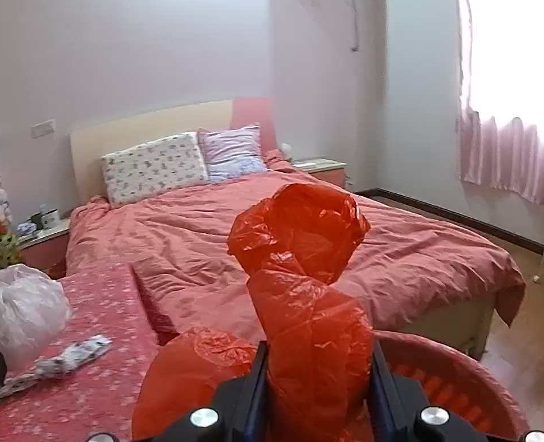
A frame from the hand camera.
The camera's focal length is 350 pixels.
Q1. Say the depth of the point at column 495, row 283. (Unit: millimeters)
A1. 953

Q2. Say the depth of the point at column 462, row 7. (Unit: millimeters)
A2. 1972

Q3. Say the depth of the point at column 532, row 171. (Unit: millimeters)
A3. 1791

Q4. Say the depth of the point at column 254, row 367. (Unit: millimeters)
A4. 97

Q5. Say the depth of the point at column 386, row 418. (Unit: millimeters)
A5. 73

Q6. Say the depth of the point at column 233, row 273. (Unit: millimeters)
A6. 1049

